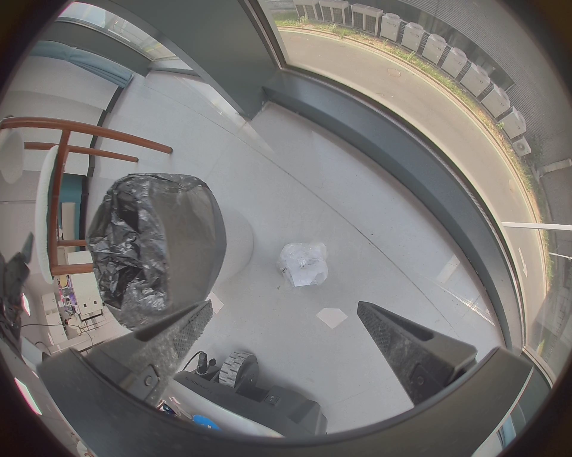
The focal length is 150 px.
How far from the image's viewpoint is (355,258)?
0.28 metres

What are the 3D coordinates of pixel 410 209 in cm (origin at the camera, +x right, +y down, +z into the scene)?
(23.7, -3.6, 24.1)

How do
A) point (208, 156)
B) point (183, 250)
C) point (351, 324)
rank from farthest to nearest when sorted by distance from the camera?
point (208, 156) > point (351, 324) > point (183, 250)

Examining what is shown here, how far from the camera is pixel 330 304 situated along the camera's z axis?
29.6cm

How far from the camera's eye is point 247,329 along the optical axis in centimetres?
36.1

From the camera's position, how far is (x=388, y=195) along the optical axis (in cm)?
25.2

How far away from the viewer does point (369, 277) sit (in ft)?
0.89

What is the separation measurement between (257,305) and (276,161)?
0.33m

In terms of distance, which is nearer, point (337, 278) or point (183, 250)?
point (183, 250)

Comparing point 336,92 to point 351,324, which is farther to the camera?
point 351,324

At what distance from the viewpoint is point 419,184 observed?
0.685 feet

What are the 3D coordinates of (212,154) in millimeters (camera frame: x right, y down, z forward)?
(-187, -194, 361)

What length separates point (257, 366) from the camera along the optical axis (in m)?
0.35

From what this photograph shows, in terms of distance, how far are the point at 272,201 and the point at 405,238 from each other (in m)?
0.28

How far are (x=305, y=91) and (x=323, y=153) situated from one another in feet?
0.42

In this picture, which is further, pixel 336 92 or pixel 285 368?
pixel 285 368

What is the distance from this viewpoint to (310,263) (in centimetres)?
26.2

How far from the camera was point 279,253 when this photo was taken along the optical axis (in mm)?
322

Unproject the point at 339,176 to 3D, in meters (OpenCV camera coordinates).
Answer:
(0.106, -0.098, 0.278)

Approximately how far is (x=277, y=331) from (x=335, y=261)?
226mm

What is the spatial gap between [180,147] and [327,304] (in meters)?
0.60

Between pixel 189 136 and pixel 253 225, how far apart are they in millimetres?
363

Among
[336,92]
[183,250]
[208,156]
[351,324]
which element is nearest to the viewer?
[183,250]
